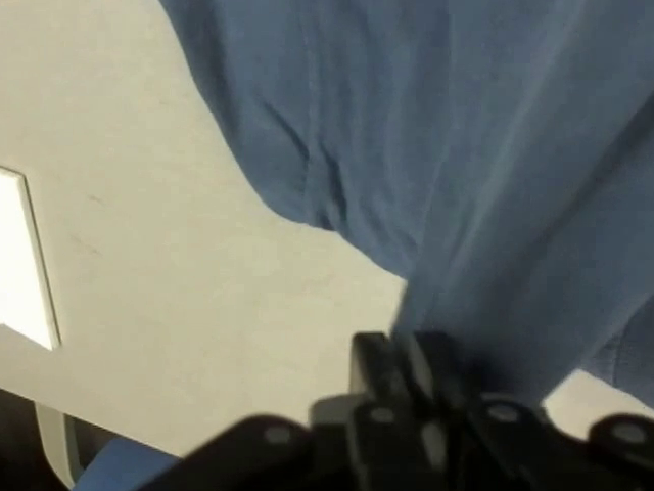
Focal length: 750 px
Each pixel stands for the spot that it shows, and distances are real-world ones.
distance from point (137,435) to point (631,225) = 41.2 cm
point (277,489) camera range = 11.4 cm
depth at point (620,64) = 14.9 cm
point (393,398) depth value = 13.6 cm
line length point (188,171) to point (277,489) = 25.8 cm
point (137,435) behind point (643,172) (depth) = 34.1 cm
